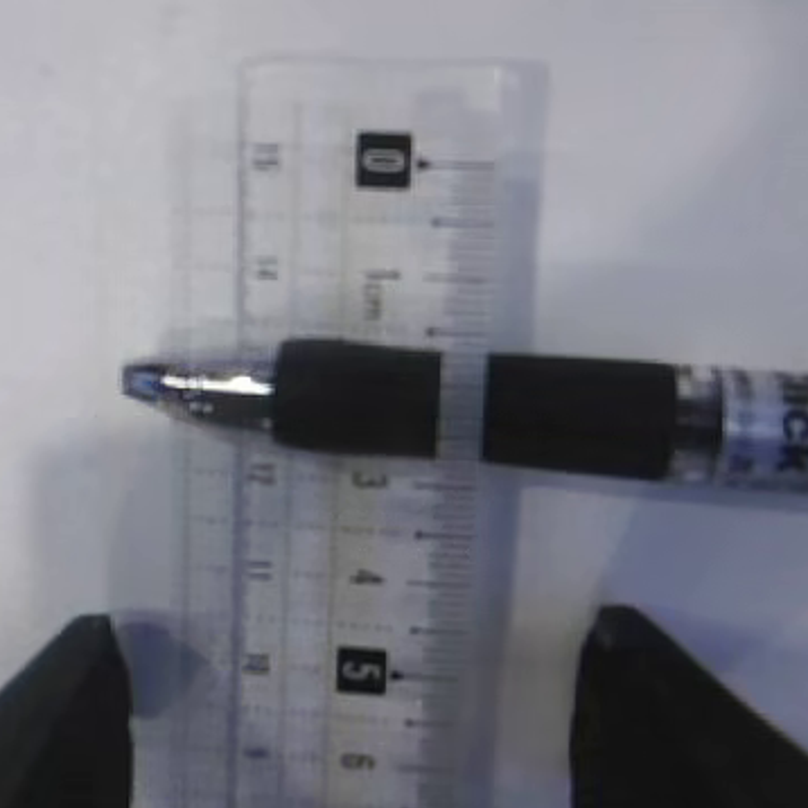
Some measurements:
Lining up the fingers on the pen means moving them 2 centimetres right and 3 centimetres up.
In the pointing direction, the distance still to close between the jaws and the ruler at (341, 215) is 1 centimetre.
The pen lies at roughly 11 centimetres from the camera.
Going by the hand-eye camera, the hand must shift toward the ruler up.
